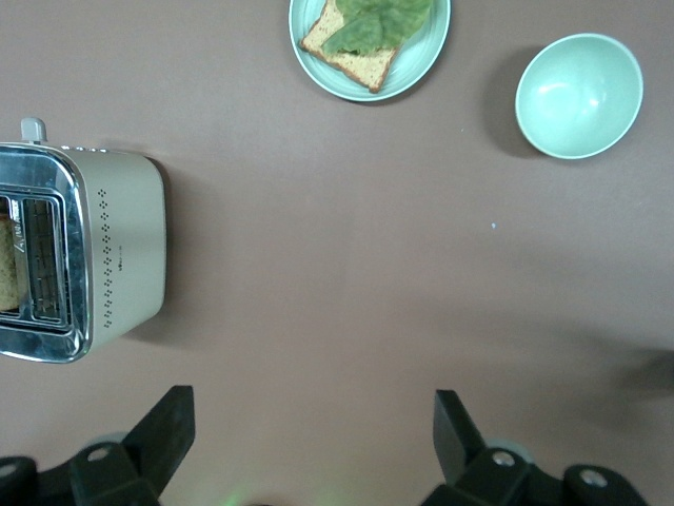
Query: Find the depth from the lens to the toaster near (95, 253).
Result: 462mm
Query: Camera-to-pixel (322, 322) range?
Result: 609mm
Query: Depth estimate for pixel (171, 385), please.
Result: 664mm
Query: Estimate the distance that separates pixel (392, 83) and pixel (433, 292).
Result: 287mm
